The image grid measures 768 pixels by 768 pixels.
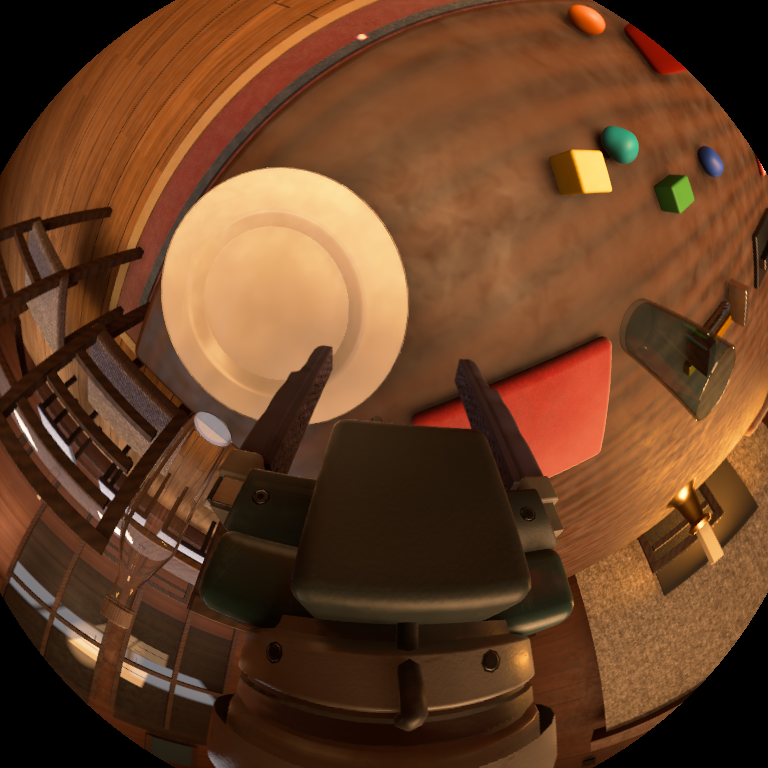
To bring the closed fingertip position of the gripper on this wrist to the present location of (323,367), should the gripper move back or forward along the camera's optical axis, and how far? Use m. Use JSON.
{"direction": "back", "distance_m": 0.024}

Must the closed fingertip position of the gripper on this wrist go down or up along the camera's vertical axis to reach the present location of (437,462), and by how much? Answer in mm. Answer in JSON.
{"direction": "down", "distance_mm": 26}

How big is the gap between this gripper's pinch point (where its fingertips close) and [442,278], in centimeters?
7.7

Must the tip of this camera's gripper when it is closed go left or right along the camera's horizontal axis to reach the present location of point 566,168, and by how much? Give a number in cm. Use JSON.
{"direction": "right", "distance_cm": 12.2}

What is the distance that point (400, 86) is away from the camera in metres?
0.100

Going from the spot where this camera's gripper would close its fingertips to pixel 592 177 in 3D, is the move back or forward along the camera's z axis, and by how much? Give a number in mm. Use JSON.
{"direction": "back", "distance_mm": 68}

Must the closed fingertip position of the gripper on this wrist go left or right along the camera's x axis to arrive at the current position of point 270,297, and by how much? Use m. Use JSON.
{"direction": "left", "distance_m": 0.097}

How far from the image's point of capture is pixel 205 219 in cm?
13.9

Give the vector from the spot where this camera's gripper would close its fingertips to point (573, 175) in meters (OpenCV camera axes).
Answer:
(0.125, -0.132, -0.061)

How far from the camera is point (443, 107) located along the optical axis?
0.109 metres

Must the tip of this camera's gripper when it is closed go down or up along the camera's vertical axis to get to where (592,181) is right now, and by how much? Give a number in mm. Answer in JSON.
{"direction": "up", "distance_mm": 127}

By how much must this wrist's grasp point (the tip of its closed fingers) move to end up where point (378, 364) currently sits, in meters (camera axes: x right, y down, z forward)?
(-0.012, -0.002, 0.036)

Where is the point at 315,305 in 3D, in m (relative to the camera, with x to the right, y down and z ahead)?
(-0.052, -0.060, 0.191)

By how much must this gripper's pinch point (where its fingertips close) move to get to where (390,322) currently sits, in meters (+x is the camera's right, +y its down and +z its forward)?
(-0.003, -0.031, 0.017)

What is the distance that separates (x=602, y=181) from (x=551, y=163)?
0.042 metres

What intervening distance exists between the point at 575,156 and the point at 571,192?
31 millimetres

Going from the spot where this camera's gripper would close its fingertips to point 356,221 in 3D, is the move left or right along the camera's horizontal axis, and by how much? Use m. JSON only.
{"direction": "left", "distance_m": 0.025}

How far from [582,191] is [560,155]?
0.106ft

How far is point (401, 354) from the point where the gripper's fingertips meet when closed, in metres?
0.051

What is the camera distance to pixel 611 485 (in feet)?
1.132
